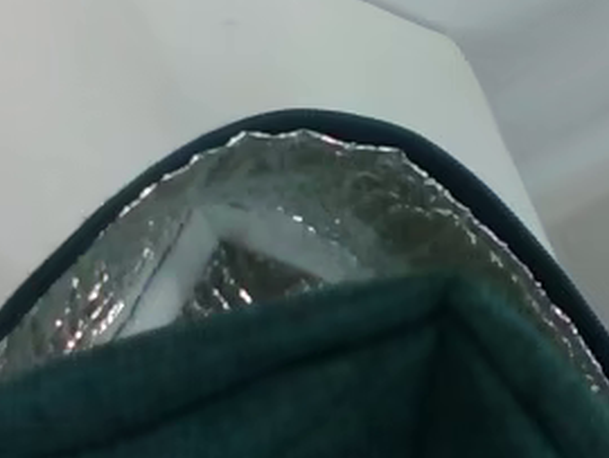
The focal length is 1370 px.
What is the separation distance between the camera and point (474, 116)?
929 millimetres

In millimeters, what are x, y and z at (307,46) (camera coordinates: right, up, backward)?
(2, 95, -725)

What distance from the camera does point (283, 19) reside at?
28.13 inches

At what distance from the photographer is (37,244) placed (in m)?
0.440

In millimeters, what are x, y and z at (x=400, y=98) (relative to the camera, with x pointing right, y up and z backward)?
(57, 78, -821)

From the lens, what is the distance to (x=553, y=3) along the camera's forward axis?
845mm

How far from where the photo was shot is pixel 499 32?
34.23 inches

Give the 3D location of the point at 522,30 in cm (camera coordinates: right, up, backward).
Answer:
(13.8, 12.6, -87.7)

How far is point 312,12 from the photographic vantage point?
0.755m

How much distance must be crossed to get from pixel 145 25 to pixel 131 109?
5.6 cm

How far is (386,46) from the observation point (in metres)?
0.843

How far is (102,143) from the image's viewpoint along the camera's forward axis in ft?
1.650

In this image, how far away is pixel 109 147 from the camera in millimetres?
506
